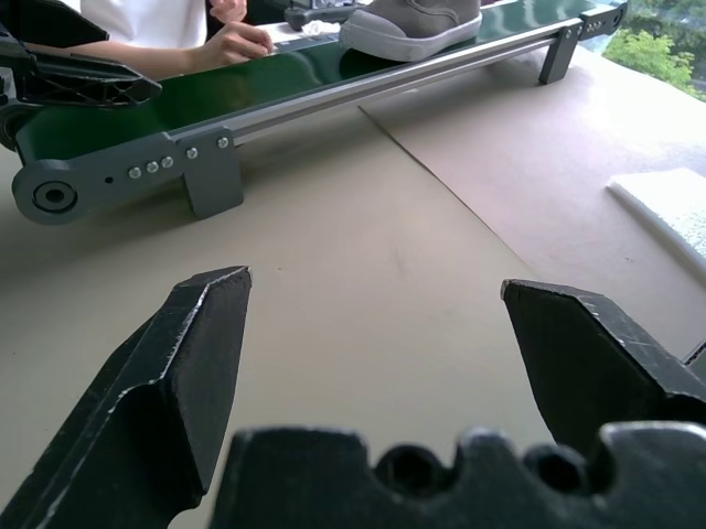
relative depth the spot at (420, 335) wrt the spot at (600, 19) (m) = -0.250
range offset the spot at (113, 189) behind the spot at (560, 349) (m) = 0.190
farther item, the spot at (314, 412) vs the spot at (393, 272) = spot at (393, 272)
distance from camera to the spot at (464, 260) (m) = 0.315
